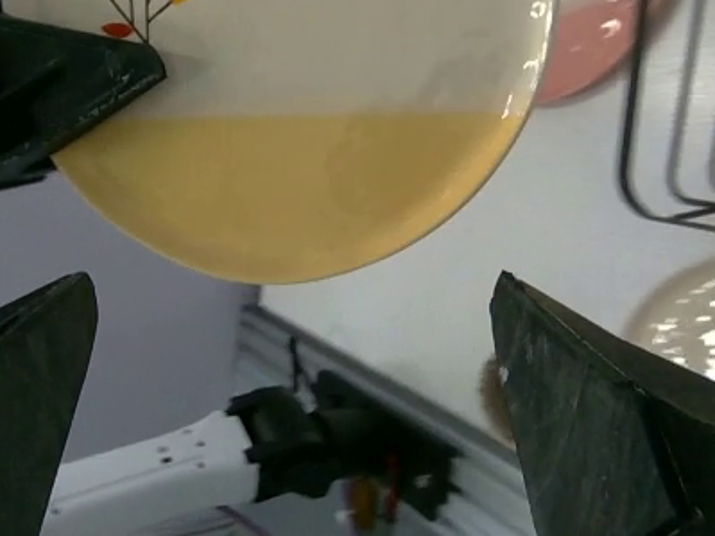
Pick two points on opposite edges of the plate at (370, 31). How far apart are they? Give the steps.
Actual size ≈ 16.2 cm
Edge pixels: (90, 31), (549, 31)
Size in pixels = 549 − 90 = 459 px
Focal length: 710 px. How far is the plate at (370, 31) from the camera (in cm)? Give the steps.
Depth = focal length × actual size / size in pixels = 710 × 16.2 / 459 = 25.1 cm
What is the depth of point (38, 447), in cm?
12.1
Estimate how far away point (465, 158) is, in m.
0.235
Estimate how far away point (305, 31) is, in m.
0.246
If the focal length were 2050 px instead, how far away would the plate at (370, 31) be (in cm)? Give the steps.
Depth = focal length × actual size / size in pixels = 2050 × 16.2 / 459 = 72.4 cm
